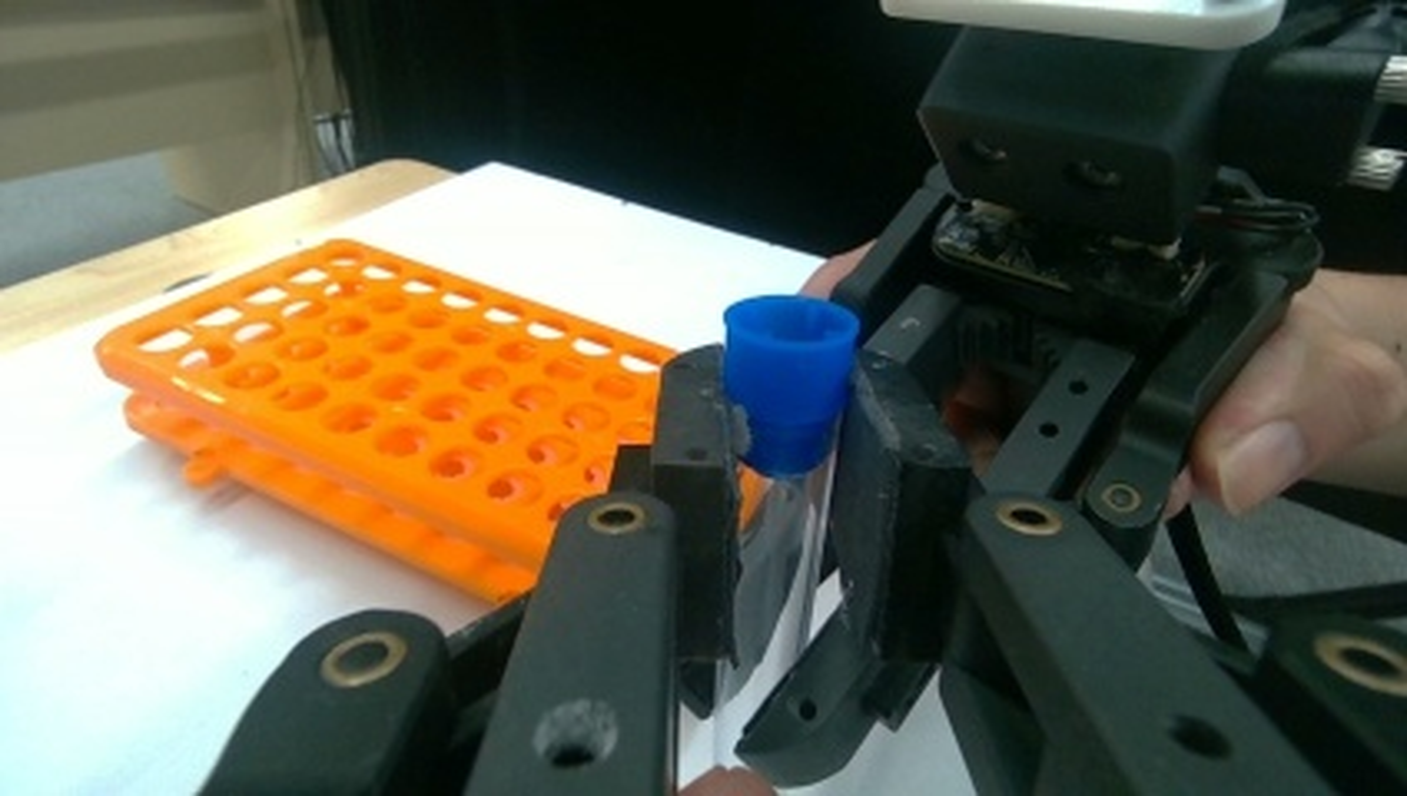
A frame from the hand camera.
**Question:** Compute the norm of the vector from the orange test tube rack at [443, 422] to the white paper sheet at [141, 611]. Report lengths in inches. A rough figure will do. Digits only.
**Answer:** 4

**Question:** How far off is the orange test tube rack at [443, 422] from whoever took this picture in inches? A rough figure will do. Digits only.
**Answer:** 10

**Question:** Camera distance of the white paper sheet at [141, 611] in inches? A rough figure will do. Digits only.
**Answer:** 9

